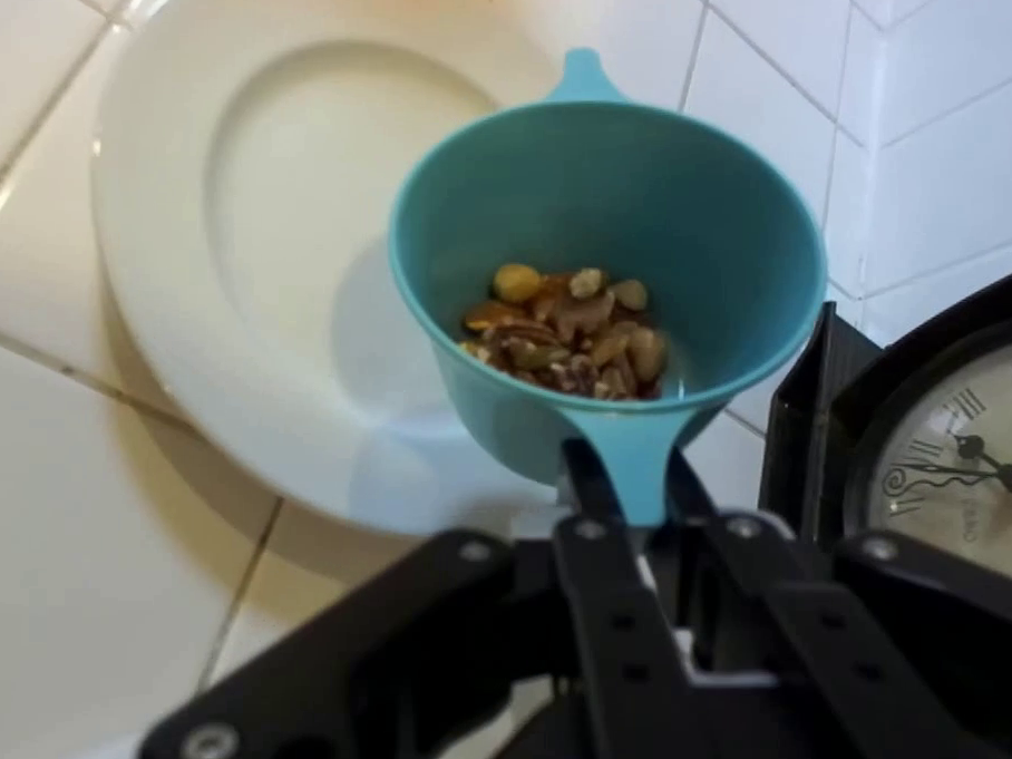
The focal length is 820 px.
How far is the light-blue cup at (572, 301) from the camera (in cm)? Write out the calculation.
Actual size ≈ 9.4 cm
Edges: (467, 429), (715, 129)
Size in the image = √((715 - 467)² + (429 - 129)²) = 389 px
Depth = focal length · actual size / size in the image = 820 · 9.4 / 389 = 19.8 cm
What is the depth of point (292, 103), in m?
0.28
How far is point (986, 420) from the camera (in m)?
0.31
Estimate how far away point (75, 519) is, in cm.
22.7
